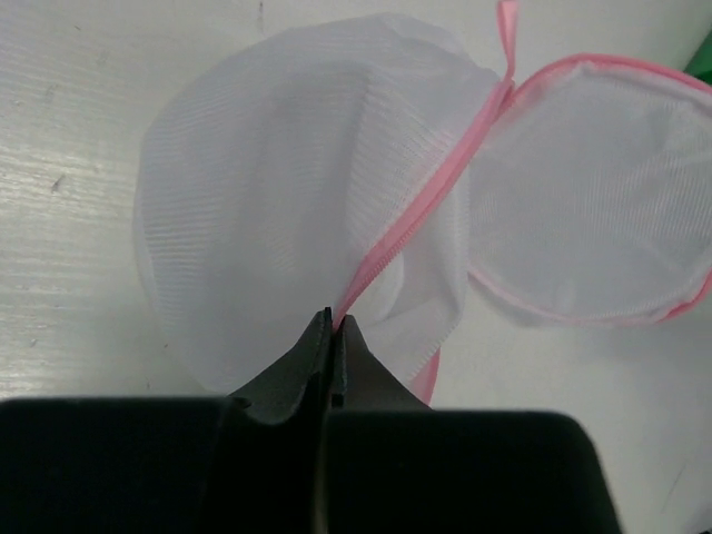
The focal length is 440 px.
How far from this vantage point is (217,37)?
8.75 inches

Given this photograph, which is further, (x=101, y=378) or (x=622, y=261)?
(x=622, y=261)

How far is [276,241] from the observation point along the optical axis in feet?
0.79

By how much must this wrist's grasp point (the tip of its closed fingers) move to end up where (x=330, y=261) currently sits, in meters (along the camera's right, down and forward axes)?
(-0.007, -0.022, 0.097)

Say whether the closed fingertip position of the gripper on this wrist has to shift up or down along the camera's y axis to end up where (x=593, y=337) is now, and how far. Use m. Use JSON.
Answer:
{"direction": "down", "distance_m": 0.043}

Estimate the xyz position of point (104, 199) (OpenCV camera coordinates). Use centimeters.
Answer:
(-11.6, -3.3, 20.0)

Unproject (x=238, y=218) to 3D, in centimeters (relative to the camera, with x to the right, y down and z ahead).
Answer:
(-6.2, -2.7, 23.3)

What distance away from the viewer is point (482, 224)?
11.17 inches

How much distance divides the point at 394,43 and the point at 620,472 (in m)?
0.43

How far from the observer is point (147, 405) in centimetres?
3.4

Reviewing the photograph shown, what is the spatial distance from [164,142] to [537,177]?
0.696ft

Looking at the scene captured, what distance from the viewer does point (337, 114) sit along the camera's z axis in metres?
0.24

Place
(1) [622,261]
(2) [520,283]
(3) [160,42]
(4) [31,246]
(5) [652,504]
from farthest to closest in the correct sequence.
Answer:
1. (5) [652,504]
2. (2) [520,283]
3. (1) [622,261]
4. (3) [160,42]
5. (4) [31,246]

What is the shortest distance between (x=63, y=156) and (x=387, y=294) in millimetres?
178

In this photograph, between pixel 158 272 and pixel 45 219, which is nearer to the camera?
pixel 45 219

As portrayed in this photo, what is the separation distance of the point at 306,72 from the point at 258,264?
0.11 meters

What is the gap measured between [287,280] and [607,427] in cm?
34.3

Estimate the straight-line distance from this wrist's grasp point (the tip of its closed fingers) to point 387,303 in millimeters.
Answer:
119

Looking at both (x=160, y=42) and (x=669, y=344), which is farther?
(x=669, y=344)

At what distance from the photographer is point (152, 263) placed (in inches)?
8.37

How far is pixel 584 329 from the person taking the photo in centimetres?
37.7

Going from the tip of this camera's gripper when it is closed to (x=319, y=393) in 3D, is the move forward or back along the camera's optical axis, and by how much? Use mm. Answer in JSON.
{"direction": "back", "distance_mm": 66}

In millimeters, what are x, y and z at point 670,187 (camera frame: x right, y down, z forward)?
(164, -43, 224)

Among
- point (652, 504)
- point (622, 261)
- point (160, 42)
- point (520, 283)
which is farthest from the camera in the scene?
point (652, 504)

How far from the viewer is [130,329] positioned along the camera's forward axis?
20.7cm

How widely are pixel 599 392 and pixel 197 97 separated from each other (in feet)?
1.31

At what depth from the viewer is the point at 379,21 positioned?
267mm
